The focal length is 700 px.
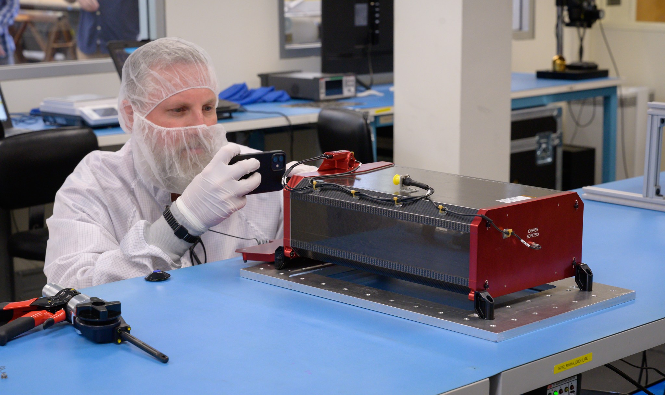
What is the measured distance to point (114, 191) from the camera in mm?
1621

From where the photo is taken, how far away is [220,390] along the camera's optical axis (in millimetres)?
877

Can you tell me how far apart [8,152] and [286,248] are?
5.02ft

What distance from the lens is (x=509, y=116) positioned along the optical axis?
2.72m

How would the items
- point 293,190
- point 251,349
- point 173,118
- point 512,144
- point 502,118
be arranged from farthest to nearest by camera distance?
point 512,144 → point 502,118 → point 173,118 → point 293,190 → point 251,349

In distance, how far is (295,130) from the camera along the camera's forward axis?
348cm

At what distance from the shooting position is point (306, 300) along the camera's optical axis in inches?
46.9

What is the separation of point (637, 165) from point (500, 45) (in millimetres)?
2538

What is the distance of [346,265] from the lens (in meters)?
1.22

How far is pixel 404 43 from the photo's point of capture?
2672 mm

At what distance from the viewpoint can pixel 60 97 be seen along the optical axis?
3.30 metres

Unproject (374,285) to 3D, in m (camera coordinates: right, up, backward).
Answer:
(0.07, -0.15, -1.23)

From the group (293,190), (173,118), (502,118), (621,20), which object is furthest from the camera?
(621,20)

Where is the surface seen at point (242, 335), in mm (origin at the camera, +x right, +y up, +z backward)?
(-136, -207, -1047)

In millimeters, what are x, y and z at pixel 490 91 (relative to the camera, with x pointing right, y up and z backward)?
(592, 397, -2605)

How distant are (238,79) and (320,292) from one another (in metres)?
2.93

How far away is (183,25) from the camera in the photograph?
3723mm

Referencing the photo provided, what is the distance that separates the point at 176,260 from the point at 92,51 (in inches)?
97.2

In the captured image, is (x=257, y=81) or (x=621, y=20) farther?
(x=621, y=20)

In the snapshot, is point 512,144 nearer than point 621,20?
Yes

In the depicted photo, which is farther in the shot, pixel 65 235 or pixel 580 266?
pixel 65 235

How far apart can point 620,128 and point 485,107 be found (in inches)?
97.4

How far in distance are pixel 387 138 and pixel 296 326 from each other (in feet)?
9.04
